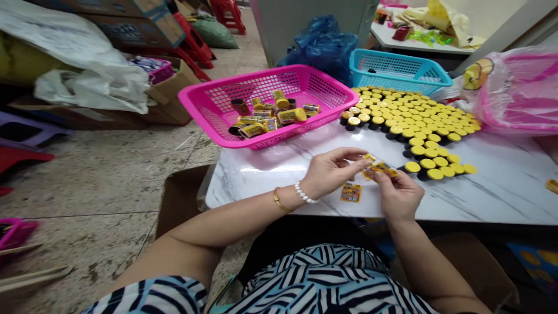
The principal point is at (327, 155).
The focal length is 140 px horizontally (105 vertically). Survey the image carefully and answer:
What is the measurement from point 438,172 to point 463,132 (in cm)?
21.2

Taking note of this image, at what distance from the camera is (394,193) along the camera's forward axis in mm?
231

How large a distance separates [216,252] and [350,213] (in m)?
0.234

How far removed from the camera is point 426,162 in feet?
1.073

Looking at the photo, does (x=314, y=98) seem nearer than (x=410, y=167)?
No

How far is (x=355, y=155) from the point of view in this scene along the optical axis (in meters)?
0.246

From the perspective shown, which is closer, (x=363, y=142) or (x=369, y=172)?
(x=369, y=172)

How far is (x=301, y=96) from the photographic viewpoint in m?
0.462

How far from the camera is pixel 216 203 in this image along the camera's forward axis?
280 mm

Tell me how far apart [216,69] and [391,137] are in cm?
217.0

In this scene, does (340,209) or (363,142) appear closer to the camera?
(340,209)

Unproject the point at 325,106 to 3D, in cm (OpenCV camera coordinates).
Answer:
(-0.6, -20.7, 44.7)

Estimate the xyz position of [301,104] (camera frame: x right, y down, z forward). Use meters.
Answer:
(-0.083, -0.216, 0.445)

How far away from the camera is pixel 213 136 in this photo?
0.251 m

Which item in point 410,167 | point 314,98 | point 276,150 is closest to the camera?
point 410,167

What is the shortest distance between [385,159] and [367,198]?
14.2cm

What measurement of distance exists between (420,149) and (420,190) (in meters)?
0.162

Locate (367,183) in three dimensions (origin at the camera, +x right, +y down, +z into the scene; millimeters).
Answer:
(93, 84, 325)

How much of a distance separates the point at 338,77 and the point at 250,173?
478 mm

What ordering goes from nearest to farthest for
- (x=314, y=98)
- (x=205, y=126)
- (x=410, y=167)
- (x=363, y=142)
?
1. (x=205, y=126)
2. (x=410, y=167)
3. (x=363, y=142)
4. (x=314, y=98)

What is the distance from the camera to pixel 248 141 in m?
0.251

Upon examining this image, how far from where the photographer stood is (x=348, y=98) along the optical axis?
371mm

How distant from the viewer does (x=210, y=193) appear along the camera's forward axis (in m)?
0.289
